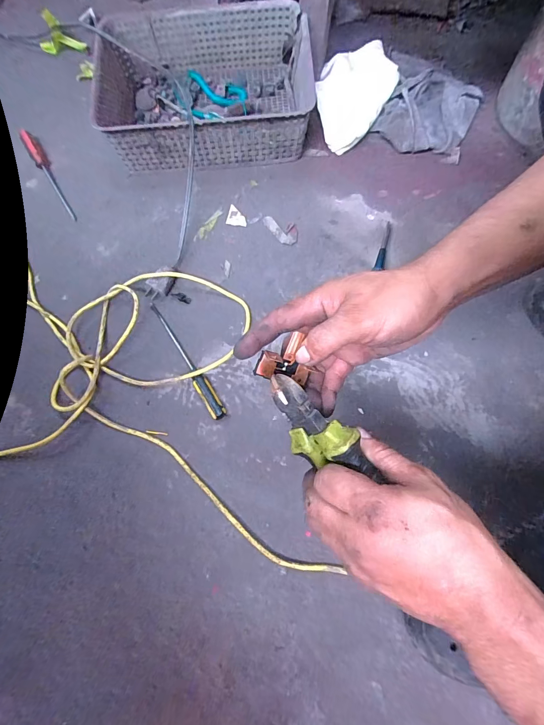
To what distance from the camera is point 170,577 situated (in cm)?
42.4

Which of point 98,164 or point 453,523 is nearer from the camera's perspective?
point 453,523

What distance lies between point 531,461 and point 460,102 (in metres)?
0.62

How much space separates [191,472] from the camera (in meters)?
0.45

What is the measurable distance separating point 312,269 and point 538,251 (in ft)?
1.12

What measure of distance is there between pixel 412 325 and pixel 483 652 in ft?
0.62

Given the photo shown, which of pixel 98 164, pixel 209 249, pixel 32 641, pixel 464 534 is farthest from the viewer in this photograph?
pixel 98 164

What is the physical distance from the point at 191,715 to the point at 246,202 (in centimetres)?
69.4

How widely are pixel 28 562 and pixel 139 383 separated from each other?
0.26 meters

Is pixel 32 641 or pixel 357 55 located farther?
pixel 357 55

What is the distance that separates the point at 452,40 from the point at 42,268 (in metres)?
0.90

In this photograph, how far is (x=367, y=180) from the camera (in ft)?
1.94

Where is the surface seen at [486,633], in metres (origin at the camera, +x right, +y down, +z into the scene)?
(0.115, 0.145, 0.185)

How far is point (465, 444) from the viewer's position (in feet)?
1.50

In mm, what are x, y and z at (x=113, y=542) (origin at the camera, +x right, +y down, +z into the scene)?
(-201, 228, 438)

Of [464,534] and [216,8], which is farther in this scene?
[216,8]

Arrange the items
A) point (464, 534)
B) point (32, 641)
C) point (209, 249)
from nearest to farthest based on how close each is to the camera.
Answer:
point (464, 534), point (32, 641), point (209, 249)

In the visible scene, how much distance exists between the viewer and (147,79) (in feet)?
2.16

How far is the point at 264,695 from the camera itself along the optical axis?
1.258 feet

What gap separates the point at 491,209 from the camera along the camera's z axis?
23.8 centimetres

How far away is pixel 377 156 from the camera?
60.6 cm

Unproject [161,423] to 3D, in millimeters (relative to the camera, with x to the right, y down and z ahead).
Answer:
(-154, 85, 480)

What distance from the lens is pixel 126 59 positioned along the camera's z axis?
2.070ft
